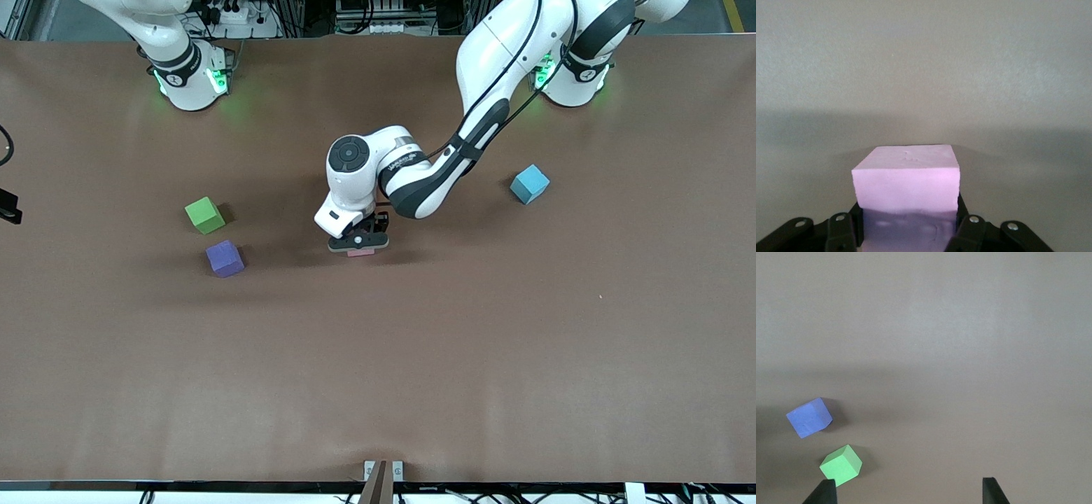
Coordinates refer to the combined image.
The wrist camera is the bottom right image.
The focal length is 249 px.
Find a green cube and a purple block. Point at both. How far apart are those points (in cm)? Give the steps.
Green cube: at (841, 465), depth ≈ 53.3 cm
Purple block: at (809, 417), depth ≈ 50.9 cm
Difference in the image plane ≈ 12.0 cm
Depth difference = 53.3 − 50.9 = 2.4 cm
Distance = √(difference in the image plane² + depth difference²) = √(12.0² + 2.4²) = 12.2 cm
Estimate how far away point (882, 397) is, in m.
0.571
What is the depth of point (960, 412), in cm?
59.1
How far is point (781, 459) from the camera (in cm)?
58.4
